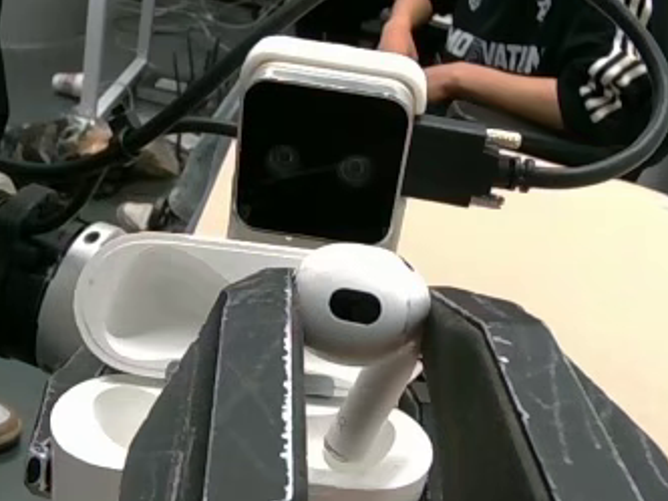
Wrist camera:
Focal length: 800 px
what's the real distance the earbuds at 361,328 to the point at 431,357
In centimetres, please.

0.9 centimetres

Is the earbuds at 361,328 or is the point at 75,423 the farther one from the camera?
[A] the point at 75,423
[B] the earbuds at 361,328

A

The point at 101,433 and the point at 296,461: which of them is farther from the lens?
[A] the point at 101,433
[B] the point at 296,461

A

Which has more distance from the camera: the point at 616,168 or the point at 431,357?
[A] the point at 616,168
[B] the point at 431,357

A

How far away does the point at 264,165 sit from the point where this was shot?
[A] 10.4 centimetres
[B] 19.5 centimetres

B

